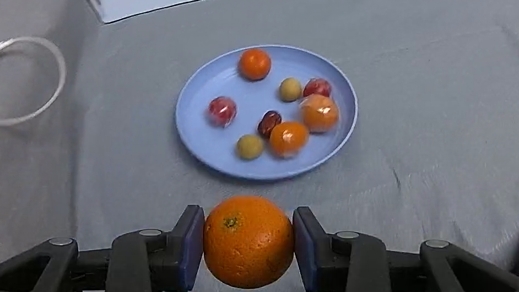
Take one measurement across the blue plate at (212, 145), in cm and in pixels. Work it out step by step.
True size: about 19.5 cm
Edges: (176, 112), (356, 112)
Apparent size = 356 - 176 = 180 px
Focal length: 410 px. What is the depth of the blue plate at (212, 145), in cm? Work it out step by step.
Distance = focal length * true size / apparent size = 410 * 19.5 / 180 = 44.4 cm
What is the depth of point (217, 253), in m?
0.130
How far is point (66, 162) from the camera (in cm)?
39.0
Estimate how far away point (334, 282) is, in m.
0.096
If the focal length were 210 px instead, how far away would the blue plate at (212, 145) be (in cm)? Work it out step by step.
Distance = focal length * true size / apparent size = 210 * 19.5 / 180 = 22.8 cm
